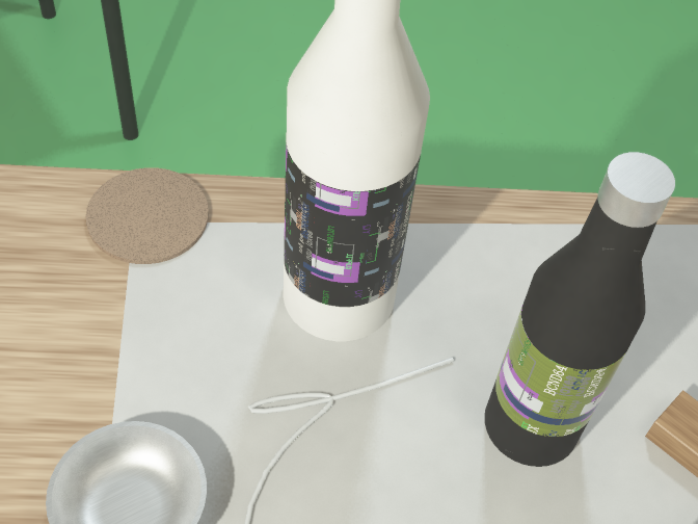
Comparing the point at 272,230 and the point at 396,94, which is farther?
the point at 272,230

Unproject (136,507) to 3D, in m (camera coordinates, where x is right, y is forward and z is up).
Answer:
(-0.122, 0.572, -0.141)

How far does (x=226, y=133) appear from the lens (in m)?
1.82

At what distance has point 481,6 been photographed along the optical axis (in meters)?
2.09

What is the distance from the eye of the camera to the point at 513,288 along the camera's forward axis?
2.260 ft

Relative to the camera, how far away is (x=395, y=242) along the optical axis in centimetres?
59.0

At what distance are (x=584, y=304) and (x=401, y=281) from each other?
0.21m

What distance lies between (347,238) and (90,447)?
0.631 ft

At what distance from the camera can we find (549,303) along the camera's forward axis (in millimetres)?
500

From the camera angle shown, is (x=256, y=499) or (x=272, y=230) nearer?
(x=256, y=499)

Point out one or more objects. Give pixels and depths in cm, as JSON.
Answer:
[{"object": "bottle", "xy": [579, 319], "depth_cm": 49.2}, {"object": "coaster", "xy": [146, 215], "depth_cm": 70.2}]

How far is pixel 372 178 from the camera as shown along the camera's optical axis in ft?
1.73

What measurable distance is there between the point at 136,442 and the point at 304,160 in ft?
0.65

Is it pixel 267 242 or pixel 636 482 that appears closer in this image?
pixel 636 482

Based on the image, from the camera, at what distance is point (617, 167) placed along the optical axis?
0.45 m

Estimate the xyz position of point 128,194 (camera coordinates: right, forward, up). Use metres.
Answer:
(-0.158, 0.712, 0.048)

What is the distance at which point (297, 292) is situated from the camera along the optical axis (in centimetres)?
63.1

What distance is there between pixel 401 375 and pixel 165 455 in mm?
156
